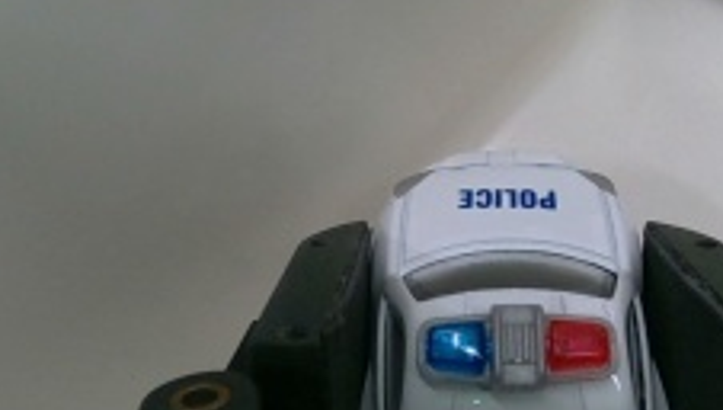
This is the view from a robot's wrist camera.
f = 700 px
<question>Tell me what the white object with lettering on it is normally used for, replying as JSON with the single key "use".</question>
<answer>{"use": "playing with as a toy"}</answer>
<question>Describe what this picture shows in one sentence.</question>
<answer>A white toy police car with a blue and a red roof light sits between two dark gripper jaws, against a plain pale background.</answer>
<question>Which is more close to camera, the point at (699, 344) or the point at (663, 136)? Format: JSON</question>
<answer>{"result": "point at (699, 344)"}</answer>
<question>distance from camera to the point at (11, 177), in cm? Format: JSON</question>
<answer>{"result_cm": 8.4}</answer>
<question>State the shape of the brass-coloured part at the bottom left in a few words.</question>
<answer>A round ring</answer>
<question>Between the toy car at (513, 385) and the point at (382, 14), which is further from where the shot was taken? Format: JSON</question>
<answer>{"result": "point at (382, 14)"}</answer>
